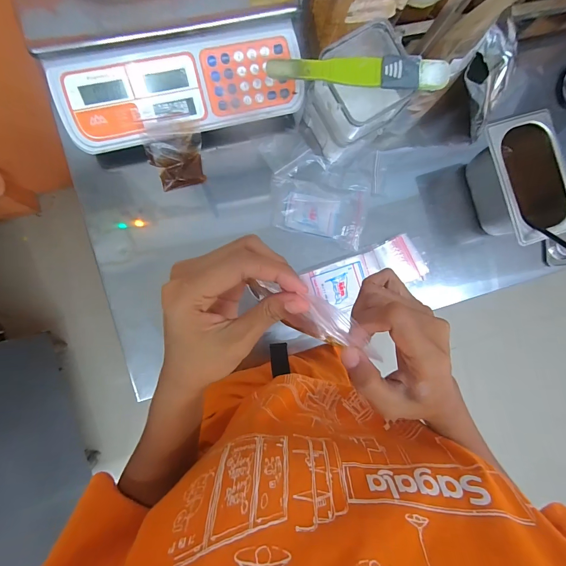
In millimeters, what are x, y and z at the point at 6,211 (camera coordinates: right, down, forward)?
(-1006, -261, 1182)

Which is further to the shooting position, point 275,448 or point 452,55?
point 452,55

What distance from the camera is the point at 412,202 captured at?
563mm

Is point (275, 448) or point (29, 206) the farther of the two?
point (29, 206)

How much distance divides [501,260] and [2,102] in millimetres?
1425

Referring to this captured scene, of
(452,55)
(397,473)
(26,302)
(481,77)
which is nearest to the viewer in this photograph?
(397,473)

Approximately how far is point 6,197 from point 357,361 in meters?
1.468

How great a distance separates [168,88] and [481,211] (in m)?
0.532

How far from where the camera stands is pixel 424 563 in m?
0.178

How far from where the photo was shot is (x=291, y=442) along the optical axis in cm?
23.8

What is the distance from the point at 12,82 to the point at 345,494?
1.348 m

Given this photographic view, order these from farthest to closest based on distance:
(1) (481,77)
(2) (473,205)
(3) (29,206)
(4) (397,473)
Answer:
(3) (29,206)
(2) (473,205)
(1) (481,77)
(4) (397,473)

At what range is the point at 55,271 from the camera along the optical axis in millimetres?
1373

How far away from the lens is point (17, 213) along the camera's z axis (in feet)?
3.996

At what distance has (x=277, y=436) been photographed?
244 millimetres

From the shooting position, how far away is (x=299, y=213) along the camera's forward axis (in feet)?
1.732

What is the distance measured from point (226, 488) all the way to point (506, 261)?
0.560m

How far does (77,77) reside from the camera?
15.91 inches

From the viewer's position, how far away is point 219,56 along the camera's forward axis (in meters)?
0.440

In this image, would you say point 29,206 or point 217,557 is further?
point 29,206

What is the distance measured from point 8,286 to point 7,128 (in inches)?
23.62

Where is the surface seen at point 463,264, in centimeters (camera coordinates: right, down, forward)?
(32.1, -3.1, 57.1)

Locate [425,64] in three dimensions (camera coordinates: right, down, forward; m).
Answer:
(0.172, -0.262, 0.394)
